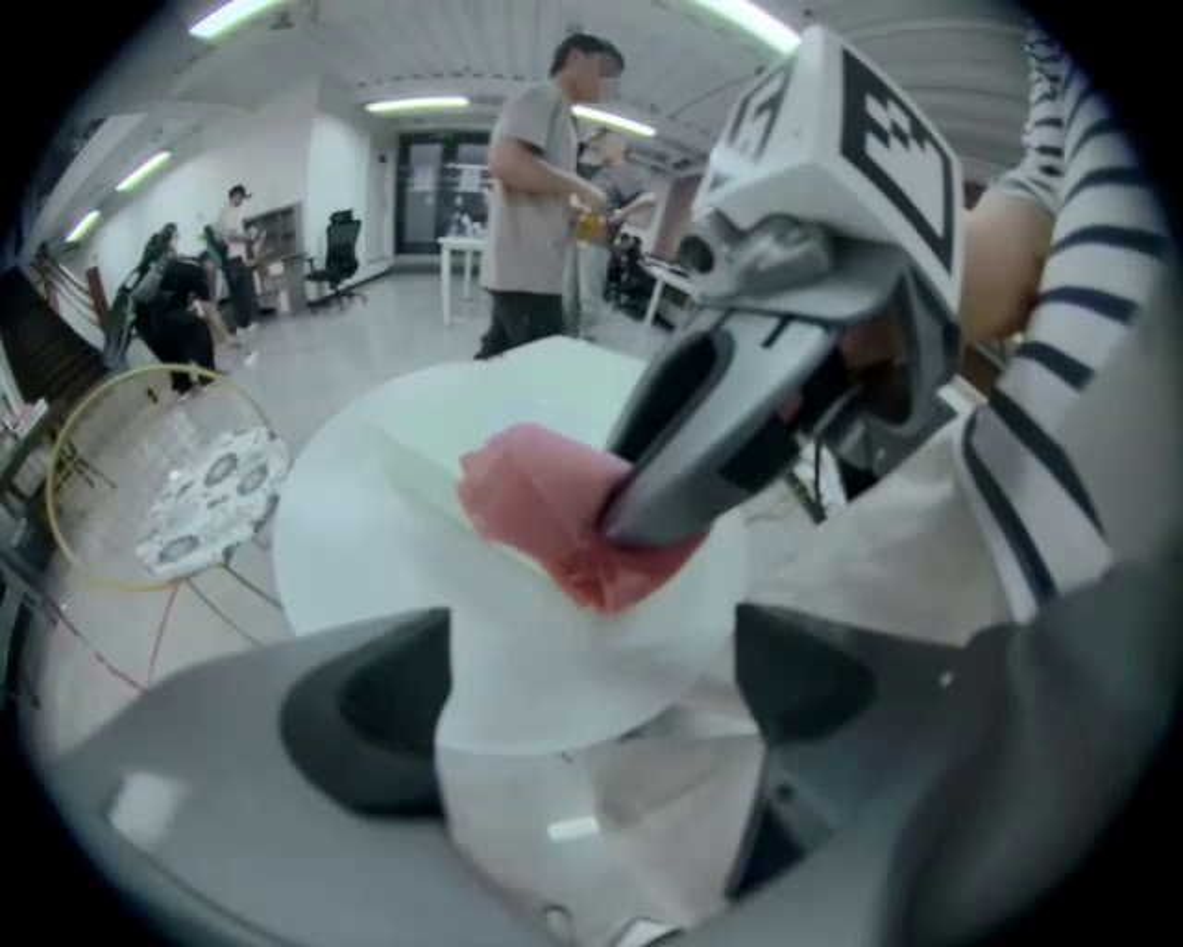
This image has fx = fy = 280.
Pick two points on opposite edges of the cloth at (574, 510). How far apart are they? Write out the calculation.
Physical size: about 5.7 cm
Endpoints: (538, 564), (613, 456)
Apparent size = sqrt((613 - 538)^2 + (564 - 456)^2) = 131 px
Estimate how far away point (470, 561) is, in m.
0.20
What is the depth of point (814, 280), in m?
0.07
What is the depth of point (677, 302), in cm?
333.1
